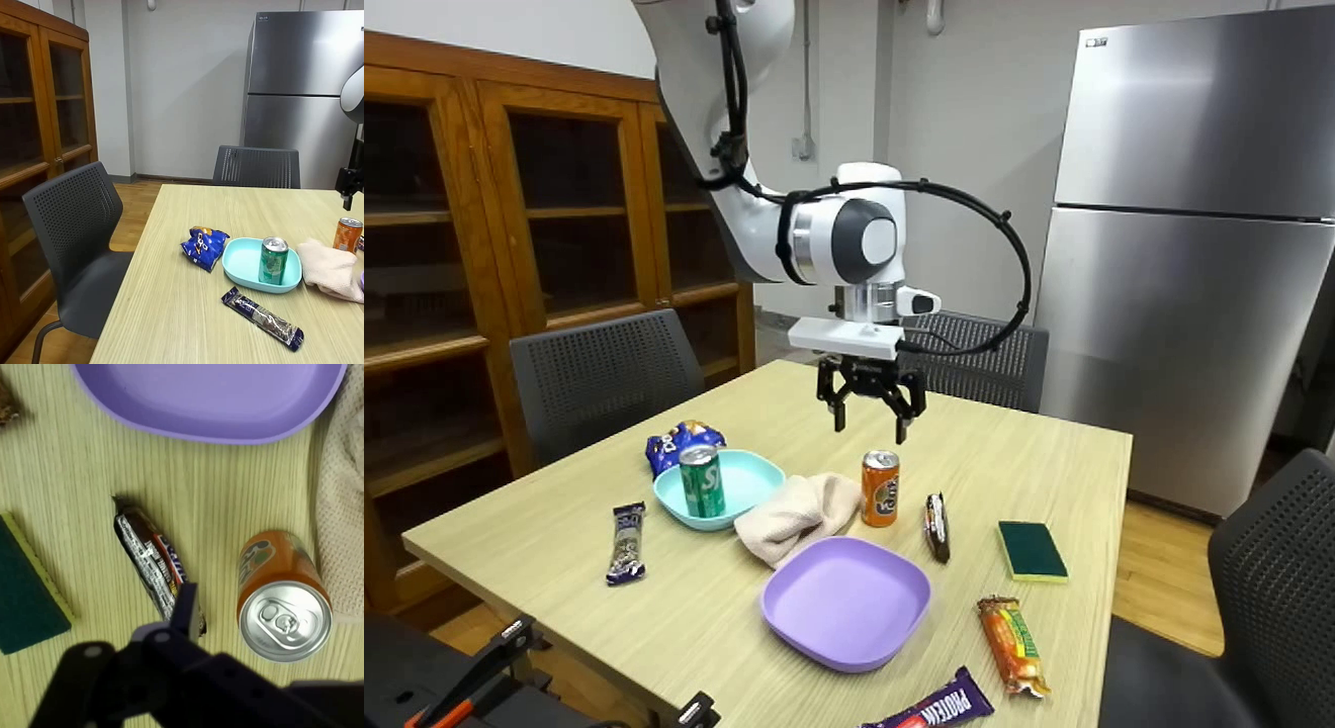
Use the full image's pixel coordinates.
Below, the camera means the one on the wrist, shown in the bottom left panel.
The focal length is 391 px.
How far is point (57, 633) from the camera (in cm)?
33.3
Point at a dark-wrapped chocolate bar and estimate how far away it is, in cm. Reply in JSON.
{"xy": [156, 561], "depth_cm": 30.2}
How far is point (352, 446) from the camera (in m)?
0.245
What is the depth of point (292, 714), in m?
0.075
